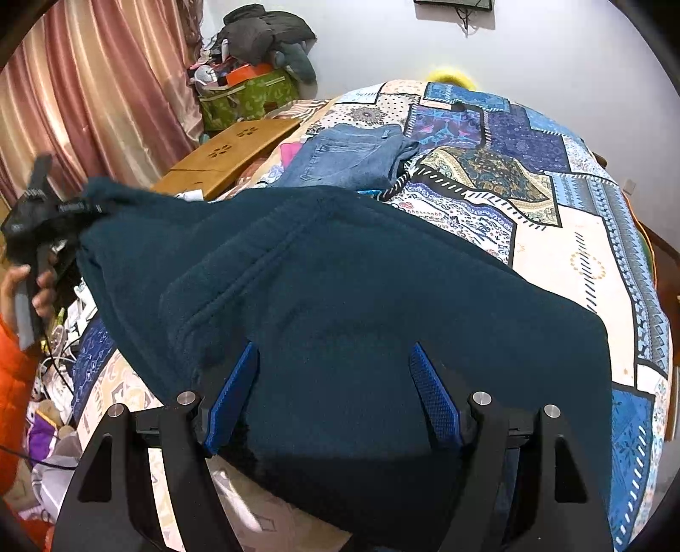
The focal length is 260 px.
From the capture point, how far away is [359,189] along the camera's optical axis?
11.91 inches

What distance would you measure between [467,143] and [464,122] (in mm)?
180

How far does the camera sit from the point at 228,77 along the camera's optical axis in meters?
1.12

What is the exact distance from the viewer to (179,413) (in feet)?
0.20

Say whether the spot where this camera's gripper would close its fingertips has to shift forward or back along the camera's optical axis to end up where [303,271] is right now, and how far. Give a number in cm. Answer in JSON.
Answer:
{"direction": "forward", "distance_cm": 2.4}

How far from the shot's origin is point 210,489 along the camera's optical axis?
4.0 centimetres

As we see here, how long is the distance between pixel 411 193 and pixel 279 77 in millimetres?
1575

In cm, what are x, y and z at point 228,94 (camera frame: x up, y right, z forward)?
(115.3, -64.5, 121.6)

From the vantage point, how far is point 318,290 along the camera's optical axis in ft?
0.47

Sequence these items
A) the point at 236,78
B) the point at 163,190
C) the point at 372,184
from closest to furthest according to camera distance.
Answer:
the point at 372,184, the point at 163,190, the point at 236,78

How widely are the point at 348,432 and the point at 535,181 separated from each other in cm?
49.9

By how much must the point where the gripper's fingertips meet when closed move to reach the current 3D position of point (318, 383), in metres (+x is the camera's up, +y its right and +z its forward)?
(-0.008, -0.008, -0.021)

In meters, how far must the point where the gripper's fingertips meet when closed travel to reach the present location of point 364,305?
0.03

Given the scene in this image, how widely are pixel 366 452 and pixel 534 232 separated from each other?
0.34 metres

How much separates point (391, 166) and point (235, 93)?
58.69 inches

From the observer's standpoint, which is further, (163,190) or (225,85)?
(225,85)

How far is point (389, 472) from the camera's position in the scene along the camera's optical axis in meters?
0.08

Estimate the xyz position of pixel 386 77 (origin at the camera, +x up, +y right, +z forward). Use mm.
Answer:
(1205, 318, 1178)

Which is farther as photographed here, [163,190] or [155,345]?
[163,190]

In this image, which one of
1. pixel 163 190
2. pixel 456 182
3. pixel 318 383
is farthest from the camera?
pixel 163 190

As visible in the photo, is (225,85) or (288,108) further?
(225,85)

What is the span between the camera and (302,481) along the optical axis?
3.12 inches

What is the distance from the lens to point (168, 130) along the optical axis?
1.24m

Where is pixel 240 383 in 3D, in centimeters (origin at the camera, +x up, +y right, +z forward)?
(-3.8, -3.4, 8.9)

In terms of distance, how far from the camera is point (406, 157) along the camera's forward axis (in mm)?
354

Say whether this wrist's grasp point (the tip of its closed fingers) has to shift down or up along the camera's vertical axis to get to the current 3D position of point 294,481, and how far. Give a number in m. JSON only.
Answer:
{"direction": "down", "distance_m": 0.041}
